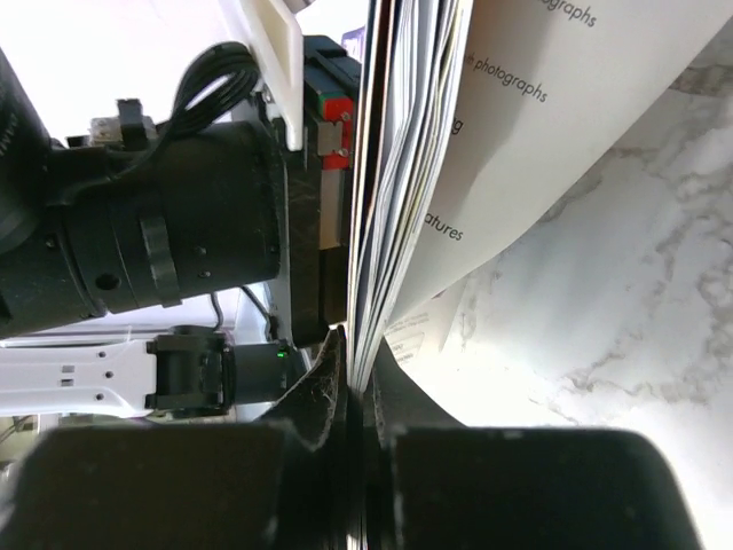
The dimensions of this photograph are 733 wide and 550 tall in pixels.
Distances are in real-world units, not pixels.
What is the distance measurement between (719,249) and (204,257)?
0.150m

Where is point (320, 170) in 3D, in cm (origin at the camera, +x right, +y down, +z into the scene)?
(-1.2, -2.9, 12.3)

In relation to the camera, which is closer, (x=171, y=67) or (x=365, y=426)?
(x=365, y=426)

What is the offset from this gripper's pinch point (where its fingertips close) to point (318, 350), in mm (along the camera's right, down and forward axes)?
(-15, 6, 16)

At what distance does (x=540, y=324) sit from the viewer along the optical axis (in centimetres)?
18.3

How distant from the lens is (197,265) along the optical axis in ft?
0.452

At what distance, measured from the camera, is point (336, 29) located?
0.395 metres

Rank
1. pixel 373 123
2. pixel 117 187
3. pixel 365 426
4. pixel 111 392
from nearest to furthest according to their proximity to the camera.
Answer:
pixel 365 426
pixel 373 123
pixel 117 187
pixel 111 392

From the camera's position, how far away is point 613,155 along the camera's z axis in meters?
0.154

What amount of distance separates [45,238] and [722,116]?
189mm

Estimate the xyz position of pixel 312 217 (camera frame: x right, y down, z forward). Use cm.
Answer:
(-1.5, -1.7, 13.1)

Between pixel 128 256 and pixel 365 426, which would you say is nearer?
pixel 365 426

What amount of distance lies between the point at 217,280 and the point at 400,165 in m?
0.080

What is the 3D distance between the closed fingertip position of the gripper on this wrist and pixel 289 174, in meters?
0.059

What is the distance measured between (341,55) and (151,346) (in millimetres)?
342

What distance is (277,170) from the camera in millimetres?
127

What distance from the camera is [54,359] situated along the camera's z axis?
0.357 m

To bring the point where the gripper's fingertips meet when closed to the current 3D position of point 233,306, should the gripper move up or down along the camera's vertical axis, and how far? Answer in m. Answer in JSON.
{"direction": "down", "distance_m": 0.034}

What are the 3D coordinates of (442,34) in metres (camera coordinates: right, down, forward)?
(0.015, -0.046, 0.085)

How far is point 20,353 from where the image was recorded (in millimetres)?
346

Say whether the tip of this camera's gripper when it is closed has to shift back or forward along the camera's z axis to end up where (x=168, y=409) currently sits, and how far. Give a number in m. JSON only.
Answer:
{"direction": "forward", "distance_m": 0.253}

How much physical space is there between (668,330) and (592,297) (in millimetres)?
28

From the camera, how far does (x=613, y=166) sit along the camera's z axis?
155 mm

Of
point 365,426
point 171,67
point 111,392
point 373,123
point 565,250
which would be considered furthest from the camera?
point 171,67

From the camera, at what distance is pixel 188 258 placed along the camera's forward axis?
135mm

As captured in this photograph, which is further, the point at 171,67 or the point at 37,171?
the point at 171,67

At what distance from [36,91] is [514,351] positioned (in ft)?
1.985
